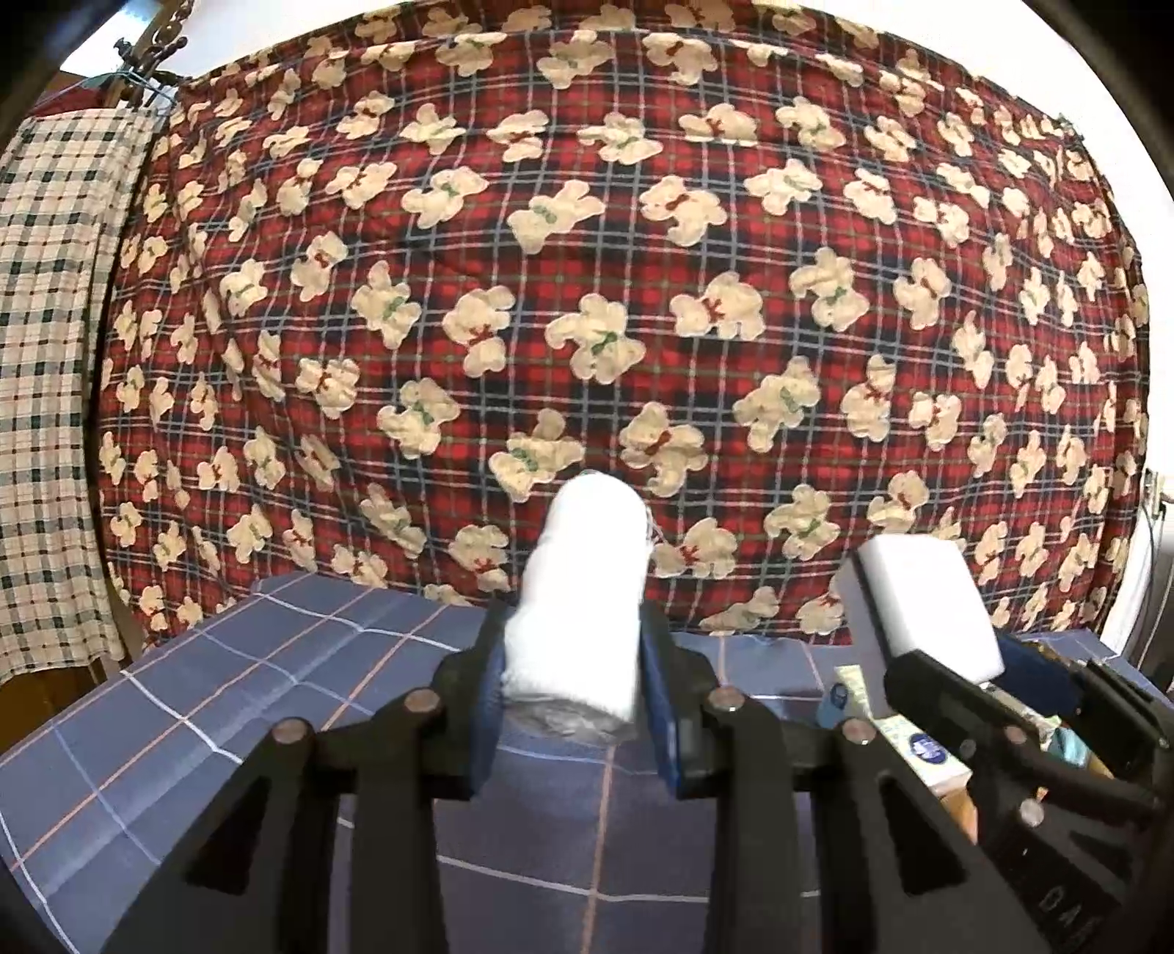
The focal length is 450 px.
For my lab report, what is the width of the white soft roll near (572, 634)? Answer in a sentence.
The true width of the white soft roll near (572, 634) is 1.2 inches.

the depth at the white soft roll near (572, 634)? Answer in a sentence.
Seen from the camera, the white soft roll near (572, 634) lies at a depth of 3.9 inches.

So how far is the white soft roll near (572, 634) from the blue checked cloth near (572, 853)? Answer in a sentence.
The direct distance between the white soft roll near (572, 634) and the blue checked cloth near (572, 853) works out to 6.2 inches.

The blue checked cloth near (572, 853) — depth? Answer in a sentence.
The distance between the lens and the blue checked cloth near (572, 853) is 6.7 inches.

